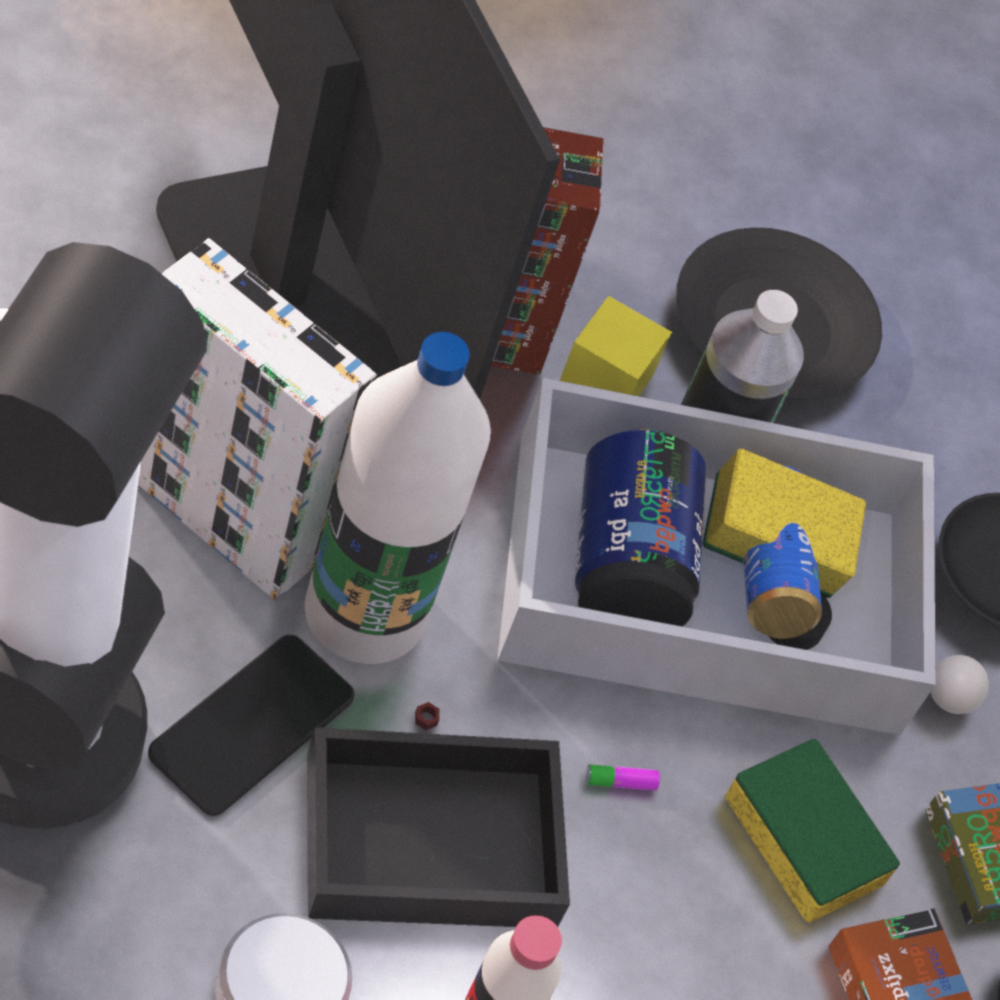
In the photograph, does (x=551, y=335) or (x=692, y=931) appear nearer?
(x=692, y=931)

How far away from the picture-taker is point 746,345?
1.863m

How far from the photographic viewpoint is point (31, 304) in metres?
1.367

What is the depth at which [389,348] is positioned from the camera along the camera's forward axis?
1952mm

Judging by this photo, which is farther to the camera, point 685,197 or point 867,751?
point 685,197

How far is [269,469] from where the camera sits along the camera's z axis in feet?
5.629

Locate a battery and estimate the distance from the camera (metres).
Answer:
(622,777), 1.782 metres

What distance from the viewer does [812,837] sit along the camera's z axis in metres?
1.762

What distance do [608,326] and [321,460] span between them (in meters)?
0.340

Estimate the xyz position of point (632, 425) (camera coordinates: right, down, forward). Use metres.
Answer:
(0.098, -0.055, 1.907)

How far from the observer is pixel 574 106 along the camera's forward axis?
84.40 inches

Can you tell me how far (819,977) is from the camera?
1743 millimetres

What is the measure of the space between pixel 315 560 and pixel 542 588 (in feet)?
0.595

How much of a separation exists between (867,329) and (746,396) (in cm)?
20.9

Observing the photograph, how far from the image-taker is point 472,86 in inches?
62.33

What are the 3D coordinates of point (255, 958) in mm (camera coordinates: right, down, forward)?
(-155, 291, 1630)

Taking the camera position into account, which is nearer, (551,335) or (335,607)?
(335,607)

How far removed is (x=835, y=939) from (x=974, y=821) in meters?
0.140

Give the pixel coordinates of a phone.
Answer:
(250,724)
